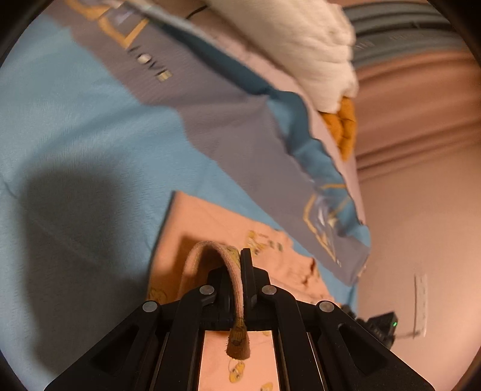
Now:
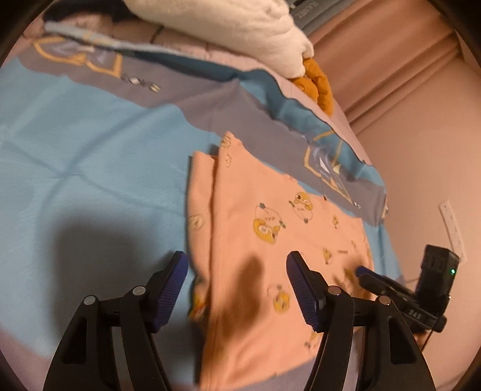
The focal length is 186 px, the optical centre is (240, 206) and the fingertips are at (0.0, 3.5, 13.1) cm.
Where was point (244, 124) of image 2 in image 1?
[255, 154]
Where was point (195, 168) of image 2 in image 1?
[175, 216]
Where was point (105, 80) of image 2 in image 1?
[109, 47]
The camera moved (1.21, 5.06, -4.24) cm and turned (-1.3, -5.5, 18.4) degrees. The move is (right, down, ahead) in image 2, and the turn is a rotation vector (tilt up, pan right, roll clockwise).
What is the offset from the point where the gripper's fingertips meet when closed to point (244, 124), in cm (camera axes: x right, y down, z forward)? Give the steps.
Match in image 1: (255, 154)
Lens distortion: too large to triangulate
Depth by eye: about 26.8 cm
Right of the camera: about 0.7 cm
Down from the camera: about -12.7 cm
Offset = (right, down, depth) - fingertips = (0.7, -12.7, 26.8) - (0.0, 3.5, 13.1) = (0.7, -16.2, 13.7) cm
Would closing now pinch that exact spot? no
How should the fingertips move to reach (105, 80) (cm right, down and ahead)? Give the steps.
Match in image 1: (109, 47)
Lens distortion: too large to triangulate
Depth by eye: about 14.5 cm
Right of the camera: about -16.9 cm
Down from the camera: about -15.9 cm
Offset = (right, down, depth) - fingertips = (-16.9, -15.9, 14.5) - (0.0, 3.5, 13.1) = (-16.9, -19.4, 1.4) cm
Would closing now pinch that exact spot? no
